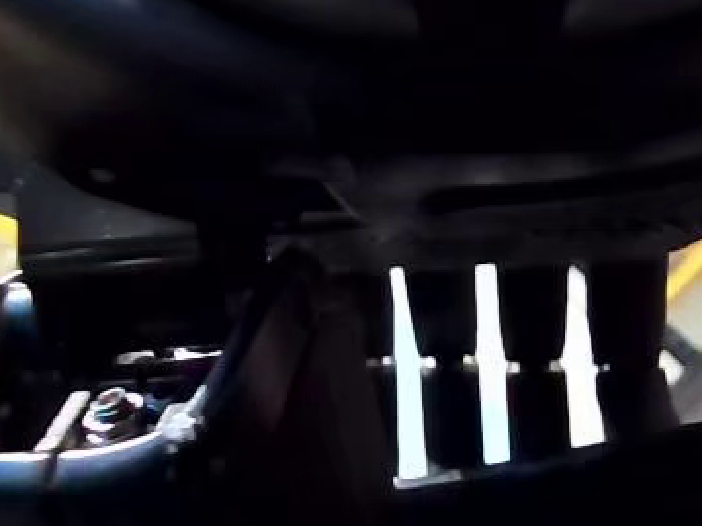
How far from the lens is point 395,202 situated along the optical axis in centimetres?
6.7

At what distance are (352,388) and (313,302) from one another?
15 millimetres

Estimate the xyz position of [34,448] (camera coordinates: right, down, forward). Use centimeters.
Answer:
(-3.1, 1.8, 6.0)

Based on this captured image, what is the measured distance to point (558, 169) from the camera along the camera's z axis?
60mm

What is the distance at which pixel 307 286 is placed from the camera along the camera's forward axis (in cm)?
6.9

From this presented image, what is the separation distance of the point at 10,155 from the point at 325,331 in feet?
0.124

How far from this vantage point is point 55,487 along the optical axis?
0.054m

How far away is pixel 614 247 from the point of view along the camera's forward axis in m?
0.084

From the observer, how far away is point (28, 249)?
0.229 ft

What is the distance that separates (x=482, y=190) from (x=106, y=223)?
0.041 meters

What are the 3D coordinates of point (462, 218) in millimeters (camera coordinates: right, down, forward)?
(13, -5, 71)

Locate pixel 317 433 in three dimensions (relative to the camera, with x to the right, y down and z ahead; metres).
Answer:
(-0.004, 0.020, 0.068)

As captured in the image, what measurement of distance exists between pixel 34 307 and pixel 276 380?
30mm

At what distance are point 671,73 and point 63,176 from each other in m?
0.062

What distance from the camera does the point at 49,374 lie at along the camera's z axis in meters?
0.069

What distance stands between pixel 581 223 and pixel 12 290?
0.071m

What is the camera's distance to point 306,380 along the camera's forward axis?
0.066 m

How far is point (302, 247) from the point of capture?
0.075 m
